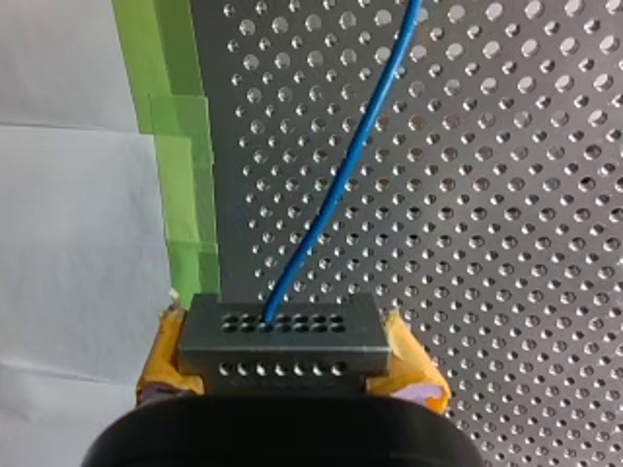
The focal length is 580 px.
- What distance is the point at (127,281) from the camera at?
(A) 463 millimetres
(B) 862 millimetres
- A
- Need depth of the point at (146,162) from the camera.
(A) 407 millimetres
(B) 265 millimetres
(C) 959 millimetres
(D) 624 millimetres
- A
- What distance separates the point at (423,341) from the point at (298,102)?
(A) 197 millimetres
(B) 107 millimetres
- A
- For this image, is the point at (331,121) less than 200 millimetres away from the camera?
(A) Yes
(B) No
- B
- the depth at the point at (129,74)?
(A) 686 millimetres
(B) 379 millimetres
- B
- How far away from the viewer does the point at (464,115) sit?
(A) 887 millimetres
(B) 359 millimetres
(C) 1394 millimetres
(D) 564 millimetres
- B
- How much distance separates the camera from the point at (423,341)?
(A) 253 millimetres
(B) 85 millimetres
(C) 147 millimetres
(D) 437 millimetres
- D
